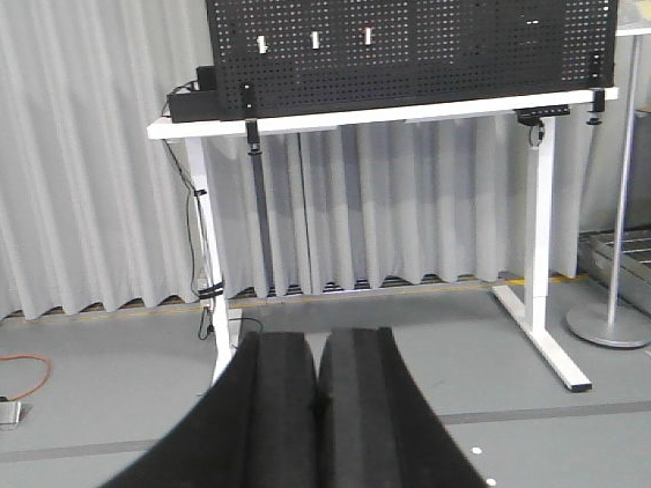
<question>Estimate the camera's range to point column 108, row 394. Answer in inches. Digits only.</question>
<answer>70.0</answer>
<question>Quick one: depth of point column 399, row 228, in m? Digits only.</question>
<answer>2.272</answer>
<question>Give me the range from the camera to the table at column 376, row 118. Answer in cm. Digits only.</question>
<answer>139.8</answer>
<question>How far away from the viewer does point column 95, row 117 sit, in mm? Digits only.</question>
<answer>2079</answer>
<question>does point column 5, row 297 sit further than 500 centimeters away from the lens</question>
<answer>No</answer>
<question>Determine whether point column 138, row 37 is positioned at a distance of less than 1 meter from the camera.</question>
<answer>No</answer>
